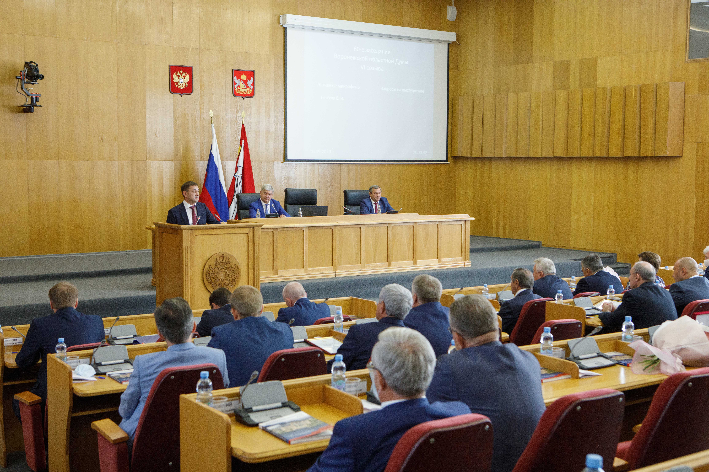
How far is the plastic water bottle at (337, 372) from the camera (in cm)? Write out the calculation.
Opposite edges: (339, 354), (339, 390)
Real span ~ 14.8 cm
Span in pixels = 390 - 354 = 36 px
Focal length ~ 690 px
Depth = focal length * real span / span in pixels = 690 * 14.8 / 36 = 283.7 cm
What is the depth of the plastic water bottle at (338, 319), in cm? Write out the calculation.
Opposite edges: (339, 305), (338, 331)
Real span ~ 16.9 cm
Span in pixels = sqrt((339 - 338)**2 + (331 - 305)**2) = 26 px
Depth = focal length * real span / span in pixels = 690 * 16.9 / 26 = 448.5 cm
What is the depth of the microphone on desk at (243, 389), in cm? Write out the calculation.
Opposite edges: (258, 372), (241, 407)
Real span ~ 14.9 cm
Span in pixels = sqrt((258 - 241)**2 + (407 - 372)**2) = 39 px
Depth = focal length * real span / span in pixels = 690 * 14.9 / 39 = 263.6 cm
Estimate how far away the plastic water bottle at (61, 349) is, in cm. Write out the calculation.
Opposite edges: (62, 337), (61, 360)
Real span ~ 12.0 cm
Span in pixels = sqrt((62 - 61)**2 + (360 - 337)**2) = 23 px
Depth = focal length * real span / span in pixels = 690 * 12.0 / 23 = 360.0 cm
